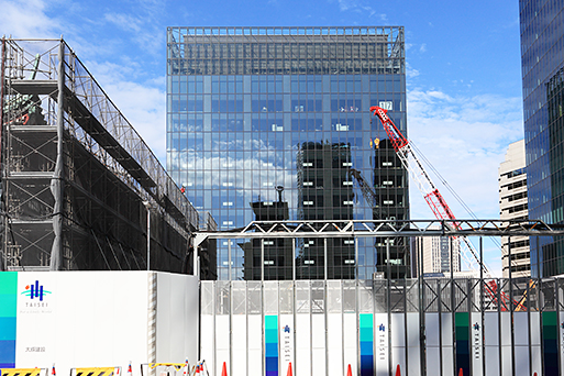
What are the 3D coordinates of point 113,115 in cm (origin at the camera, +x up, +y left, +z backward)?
(403, 942, -3640)

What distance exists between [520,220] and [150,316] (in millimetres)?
18128

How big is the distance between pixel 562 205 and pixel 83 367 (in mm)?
63406

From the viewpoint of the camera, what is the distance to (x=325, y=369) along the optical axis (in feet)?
83.8

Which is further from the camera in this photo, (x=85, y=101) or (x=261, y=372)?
(x=85, y=101)

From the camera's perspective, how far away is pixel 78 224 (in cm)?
2896

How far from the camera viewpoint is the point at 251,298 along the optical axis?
84.5 feet

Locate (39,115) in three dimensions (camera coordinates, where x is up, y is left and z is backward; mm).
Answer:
(3342, 11277, -30261)

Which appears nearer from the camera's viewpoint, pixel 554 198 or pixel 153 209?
pixel 153 209

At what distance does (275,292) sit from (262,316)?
1048 mm

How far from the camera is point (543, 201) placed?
77.5 m

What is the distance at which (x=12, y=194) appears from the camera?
28.6 meters

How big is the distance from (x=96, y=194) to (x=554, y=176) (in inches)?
2300

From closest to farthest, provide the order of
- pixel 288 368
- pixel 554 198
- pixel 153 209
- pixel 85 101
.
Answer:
pixel 288 368 → pixel 85 101 → pixel 153 209 → pixel 554 198

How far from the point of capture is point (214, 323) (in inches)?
1004

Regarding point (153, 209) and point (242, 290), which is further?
point (153, 209)

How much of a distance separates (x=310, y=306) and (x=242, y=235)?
178 inches

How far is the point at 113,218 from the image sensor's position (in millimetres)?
35388

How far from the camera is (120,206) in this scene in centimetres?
3727

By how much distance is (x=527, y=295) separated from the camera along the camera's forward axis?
85.4 feet

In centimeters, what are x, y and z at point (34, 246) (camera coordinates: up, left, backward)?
(-269, 1128, -2969)

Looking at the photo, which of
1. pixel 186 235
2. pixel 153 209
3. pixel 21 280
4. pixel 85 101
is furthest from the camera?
pixel 186 235

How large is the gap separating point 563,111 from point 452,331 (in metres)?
53.8
